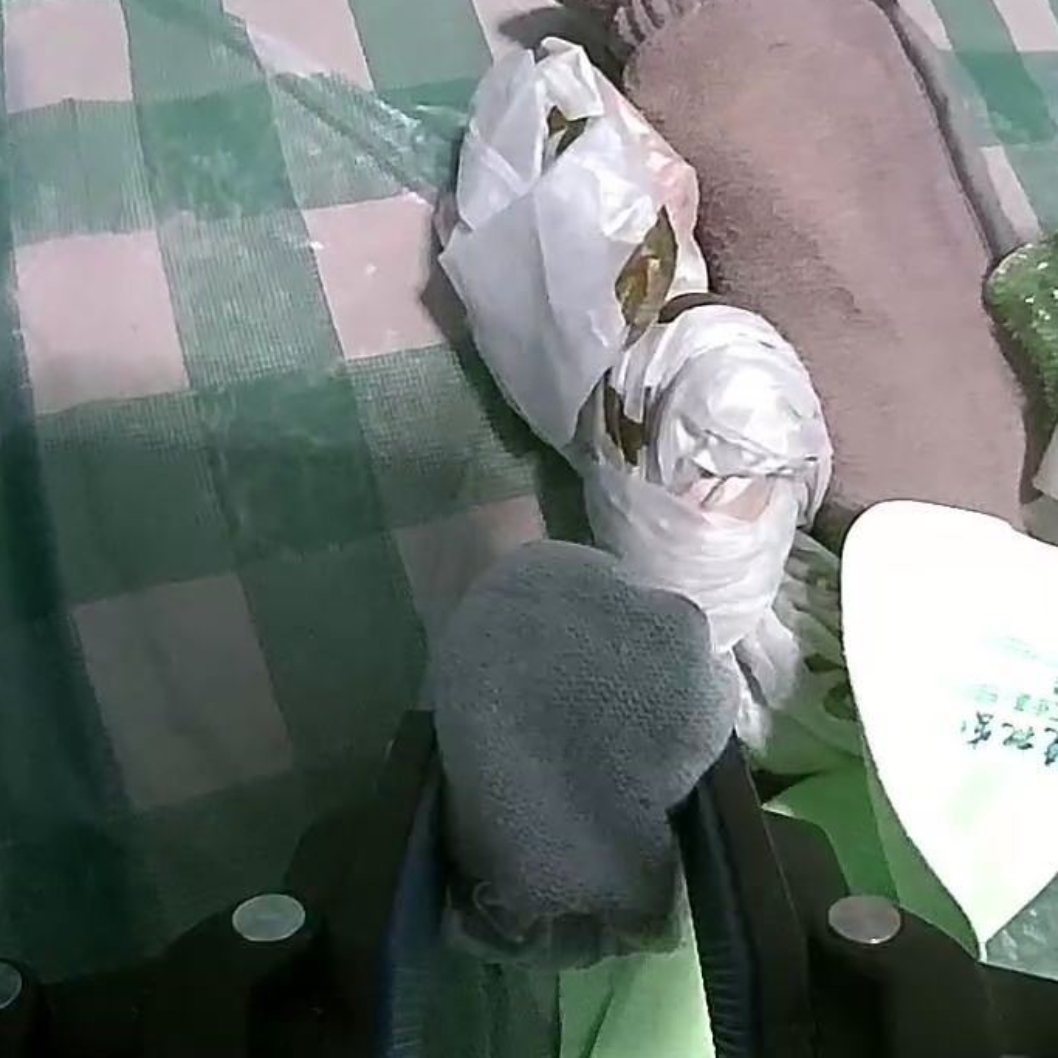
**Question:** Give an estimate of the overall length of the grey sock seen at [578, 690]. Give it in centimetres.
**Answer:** 4.9 cm

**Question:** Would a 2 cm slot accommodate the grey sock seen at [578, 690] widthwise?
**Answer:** no

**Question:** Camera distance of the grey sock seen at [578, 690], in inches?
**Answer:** 4.0 in

